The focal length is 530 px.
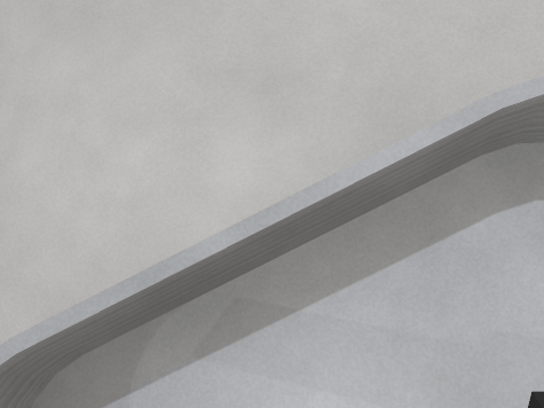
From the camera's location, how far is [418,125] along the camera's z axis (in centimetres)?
14.0

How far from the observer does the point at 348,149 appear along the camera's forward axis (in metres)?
0.14

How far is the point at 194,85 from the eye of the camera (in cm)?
15.9

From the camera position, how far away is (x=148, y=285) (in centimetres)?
11.2

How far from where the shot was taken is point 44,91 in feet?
0.56

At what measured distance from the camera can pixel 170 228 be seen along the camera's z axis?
0.15 m

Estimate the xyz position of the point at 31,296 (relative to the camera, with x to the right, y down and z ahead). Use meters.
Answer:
(-0.068, 0.026, 0.150)

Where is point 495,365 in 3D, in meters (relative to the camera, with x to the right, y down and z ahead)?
(0.050, 0.036, 0.118)

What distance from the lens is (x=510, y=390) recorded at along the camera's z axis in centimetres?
11.6

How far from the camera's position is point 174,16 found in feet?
0.55

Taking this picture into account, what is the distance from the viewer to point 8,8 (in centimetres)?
18.4

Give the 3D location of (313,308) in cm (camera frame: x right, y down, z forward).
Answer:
(1.0, 2.6, 13.0)
